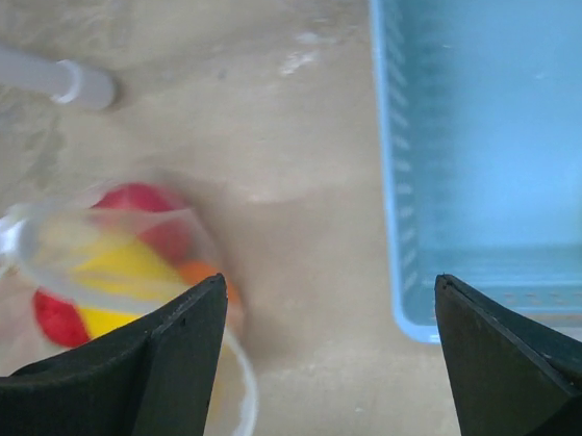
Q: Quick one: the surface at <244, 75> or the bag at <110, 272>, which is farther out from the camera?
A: The surface at <244, 75>
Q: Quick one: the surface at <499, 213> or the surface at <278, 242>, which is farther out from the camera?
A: The surface at <278, 242>
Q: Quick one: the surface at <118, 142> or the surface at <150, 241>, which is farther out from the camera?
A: The surface at <118, 142>
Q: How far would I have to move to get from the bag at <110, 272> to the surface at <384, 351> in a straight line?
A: 8.0 inches
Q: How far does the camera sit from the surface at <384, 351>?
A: 13.6 inches
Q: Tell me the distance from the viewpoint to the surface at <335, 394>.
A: 14.2 inches
